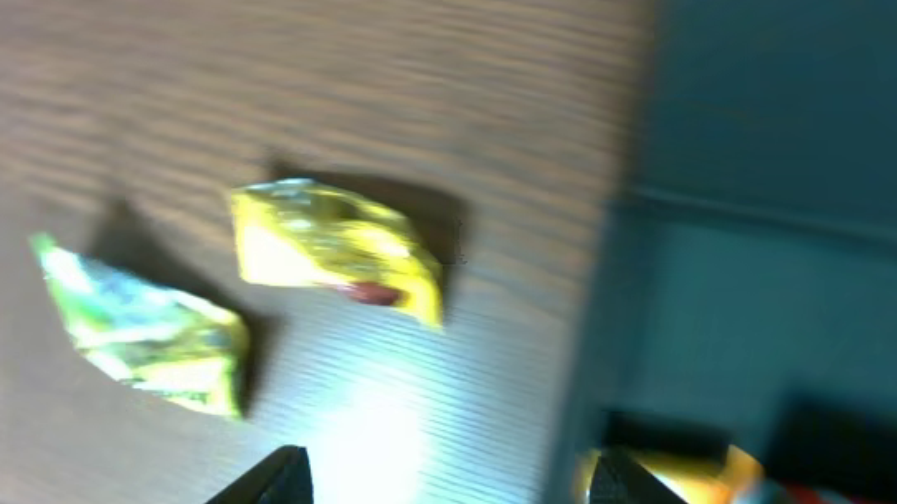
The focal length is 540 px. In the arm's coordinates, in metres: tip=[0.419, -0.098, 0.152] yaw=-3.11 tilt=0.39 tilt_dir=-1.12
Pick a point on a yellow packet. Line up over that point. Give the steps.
Yellow packet: at (327, 238)
Where the gripper would land: (502, 326)
Error right in the image ≈ -0.074 m
Error up in the image ≈ 0.040 m
Image right, in the arm's axes = (cos(yaw), sin(yaw)) = (cos(-3.11), sin(-3.11)) = (-1.000, -0.032)
Image up, in the arm's axes = (-sin(yaw), cos(yaw)) = (0.032, -1.000)
Move = error right × image right + error up × image up = -0.074 × (-1.000, -0.032) + 0.040 × (0.032, -1.000) = (0.075, -0.038) m
Target = tip + move = (0.419, -0.098) + (0.075, -0.038) = (0.494, -0.136) m
Distance to move = √(0.075² + (-0.038)²) = 0.084 m
Lined up before moving (within 0.02 m)? 0.084 ≥ 0.02, so no
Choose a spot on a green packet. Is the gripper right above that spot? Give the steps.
Green packet: at (166, 342)
Where the gripper would land: (502, 326)
Error right in the image ≈ -0.162 m
Error up in the image ≈ -0.012 m
Image right, in the arm's axes = (cos(yaw), sin(yaw)) = (cos(-3.11), sin(-3.11)) = (-1.000, -0.032)
Image up, in the arm's axes = (-sin(yaw), cos(yaw)) = (0.032, -1.000)
Move = error right × image right + error up × image up = -0.162 × (-1.000, -0.032) + (-0.012) × (0.032, -1.000) = (0.162, 0.017) m
Target = tip + move = (0.419, -0.098) + (0.162, 0.017) = (0.581, -0.081) m
Distance to move = √(0.162² + 0.017²) = 0.163 m
Lined up (within 0.02 m)? 0.163 ≥ 0.02, so no
